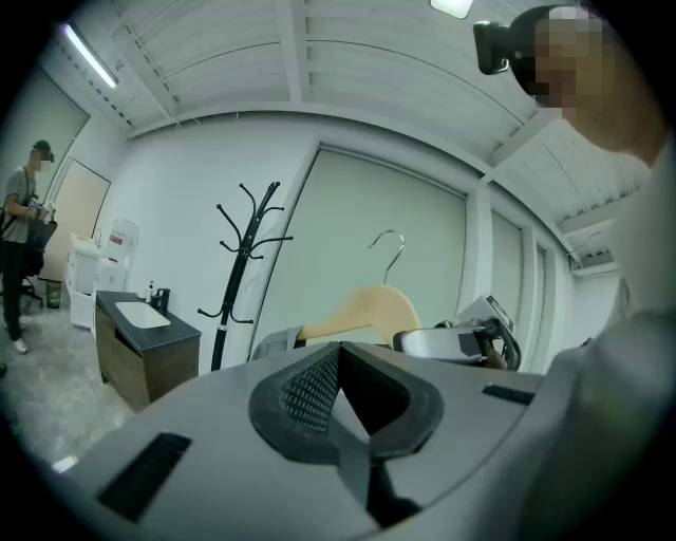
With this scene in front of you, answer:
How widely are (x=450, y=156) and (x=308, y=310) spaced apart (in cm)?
185.8

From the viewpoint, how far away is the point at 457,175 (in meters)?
1.163

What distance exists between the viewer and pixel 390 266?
1.176 metres

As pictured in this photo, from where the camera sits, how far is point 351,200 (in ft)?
4.055

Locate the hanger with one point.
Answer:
(364, 316)

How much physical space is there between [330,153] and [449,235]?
1323mm

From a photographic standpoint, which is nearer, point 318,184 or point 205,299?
point 205,299

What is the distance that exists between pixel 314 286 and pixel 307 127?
1.403 meters

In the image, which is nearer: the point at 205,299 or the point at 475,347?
the point at 475,347

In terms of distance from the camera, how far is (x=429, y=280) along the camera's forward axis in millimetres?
1197

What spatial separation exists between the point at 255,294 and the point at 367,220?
3.239 ft

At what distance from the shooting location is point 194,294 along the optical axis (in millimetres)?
907

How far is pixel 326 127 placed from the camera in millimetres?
1131

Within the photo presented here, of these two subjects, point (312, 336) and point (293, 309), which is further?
point (293, 309)

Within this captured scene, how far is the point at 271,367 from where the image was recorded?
0.237ft

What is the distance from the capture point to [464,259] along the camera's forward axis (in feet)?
4.072

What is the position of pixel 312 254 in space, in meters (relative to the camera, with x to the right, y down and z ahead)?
(-0.201, -0.107, 1.168)

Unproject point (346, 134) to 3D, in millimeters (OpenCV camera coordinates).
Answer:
(68, -1162, 1143)
